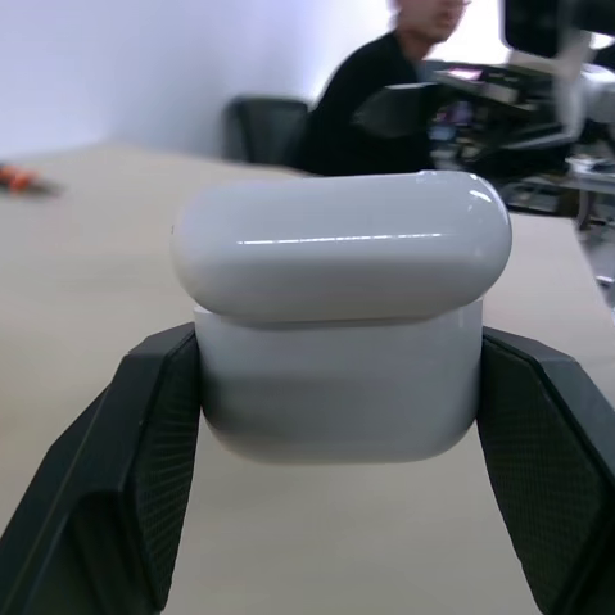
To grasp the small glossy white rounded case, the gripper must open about 1.9 in.
